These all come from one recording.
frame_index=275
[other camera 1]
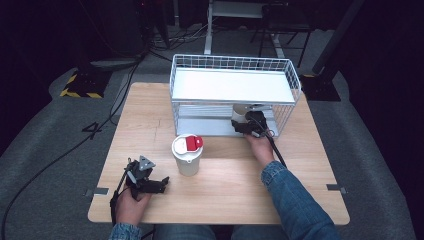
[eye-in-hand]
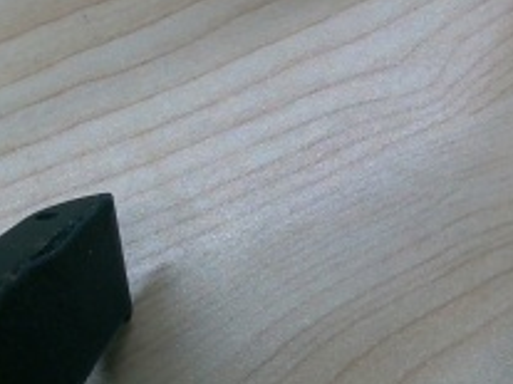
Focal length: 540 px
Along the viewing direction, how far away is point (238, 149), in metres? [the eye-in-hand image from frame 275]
0.115 m

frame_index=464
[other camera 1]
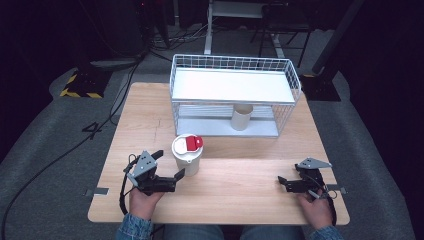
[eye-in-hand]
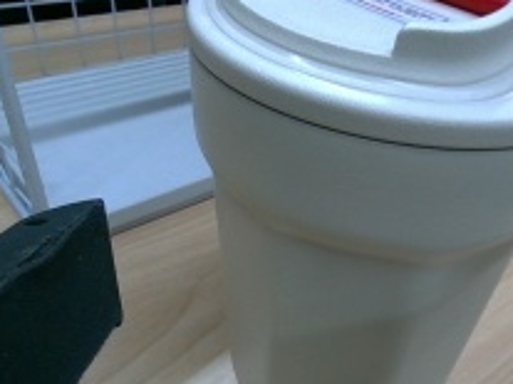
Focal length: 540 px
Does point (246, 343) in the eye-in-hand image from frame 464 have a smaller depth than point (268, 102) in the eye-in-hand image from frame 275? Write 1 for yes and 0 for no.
0

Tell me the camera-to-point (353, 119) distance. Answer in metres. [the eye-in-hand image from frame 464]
0.092 m

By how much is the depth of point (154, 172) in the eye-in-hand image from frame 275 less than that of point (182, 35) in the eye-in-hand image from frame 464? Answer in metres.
0.360 m

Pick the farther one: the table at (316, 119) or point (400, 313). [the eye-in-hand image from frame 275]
the table at (316, 119)

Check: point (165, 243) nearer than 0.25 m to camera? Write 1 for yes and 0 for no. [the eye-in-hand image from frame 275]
1

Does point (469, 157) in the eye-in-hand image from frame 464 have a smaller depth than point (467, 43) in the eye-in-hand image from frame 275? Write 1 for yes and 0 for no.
1

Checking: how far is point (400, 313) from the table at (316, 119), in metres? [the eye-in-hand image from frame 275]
0.045 m

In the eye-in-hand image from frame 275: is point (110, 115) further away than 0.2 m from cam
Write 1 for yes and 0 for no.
0

